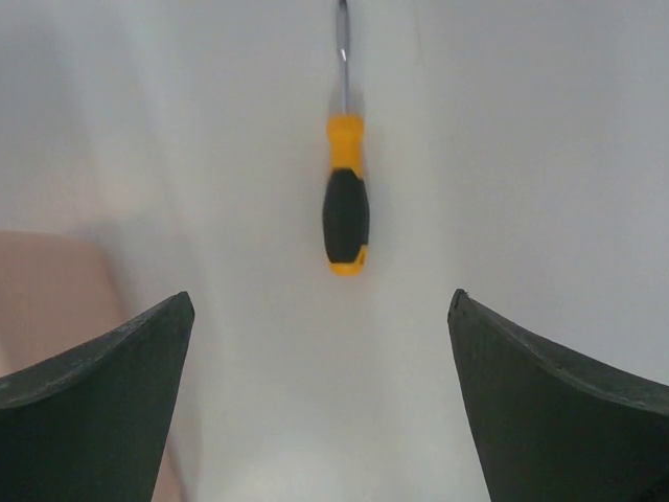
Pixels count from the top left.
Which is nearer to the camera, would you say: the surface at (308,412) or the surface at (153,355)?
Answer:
The surface at (153,355).
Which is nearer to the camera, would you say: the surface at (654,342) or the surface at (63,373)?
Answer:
The surface at (63,373).
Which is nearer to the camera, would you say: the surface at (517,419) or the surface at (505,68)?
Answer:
The surface at (517,419).
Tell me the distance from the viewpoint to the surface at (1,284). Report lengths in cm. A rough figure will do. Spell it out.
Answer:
Twenty-two centimetres.
